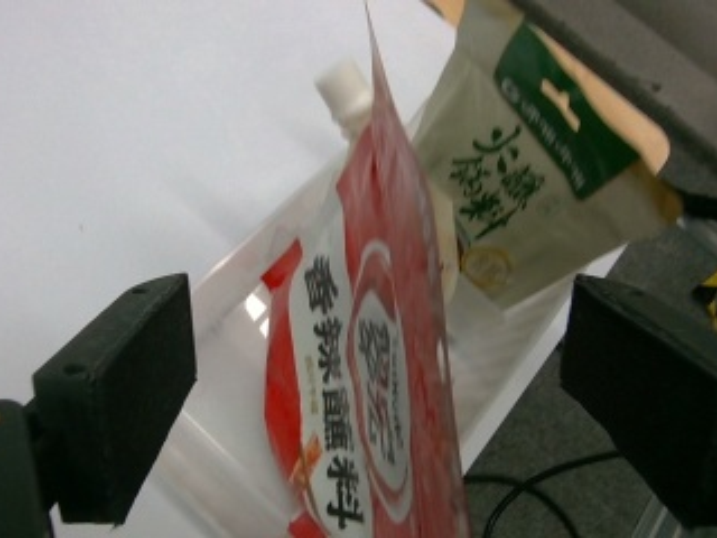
Is the spot at [180, 117] less than 200 mm from the camera? True or false? -> False.
How far from the camera would you say the spot at [527, 265] is, in mm? Just the number. -> 273
depth of the spot at [144, 492]
Use mm. Just the number. -> 258
Quick one: depth of the spot at [122, 368], in mm? Just the number. -> 68
